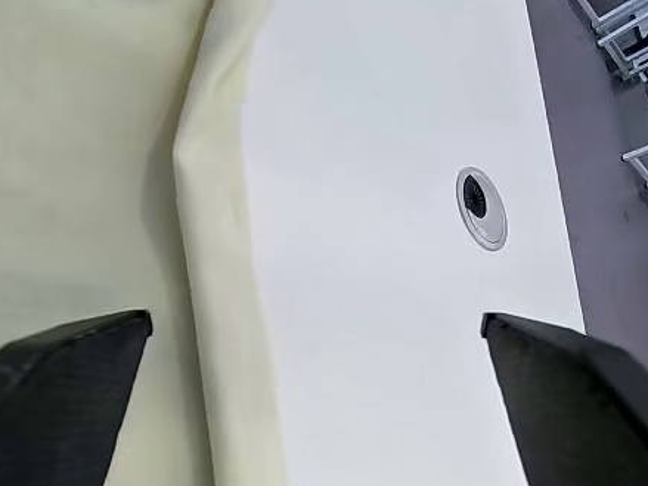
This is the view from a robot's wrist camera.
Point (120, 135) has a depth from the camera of 5.8 inches.
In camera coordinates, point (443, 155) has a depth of 11.4 inches.
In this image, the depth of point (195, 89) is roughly 6.6 inches.
